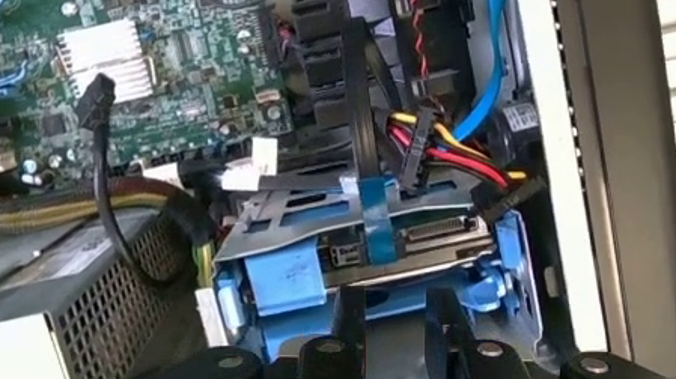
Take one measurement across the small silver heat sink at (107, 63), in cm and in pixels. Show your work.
True size ≈ 4.5 cm
Edge pixels: (67, 73), (143, 56)
Size in the image = √((143 - 67)² + (73 - 56)²) = 78 px
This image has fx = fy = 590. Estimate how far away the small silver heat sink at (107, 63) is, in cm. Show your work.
Distance from the camera = focal length · true size / size in the image = 590 · 4.5 / 78 = 34.0 cm
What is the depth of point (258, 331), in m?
0.234
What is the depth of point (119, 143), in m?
0.350
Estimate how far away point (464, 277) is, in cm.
25.3
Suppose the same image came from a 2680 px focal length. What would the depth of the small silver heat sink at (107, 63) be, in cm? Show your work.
Distance from the camera = focal length · true size / size in the image = 2680 · 4.5 / 78 = 154.6 cm
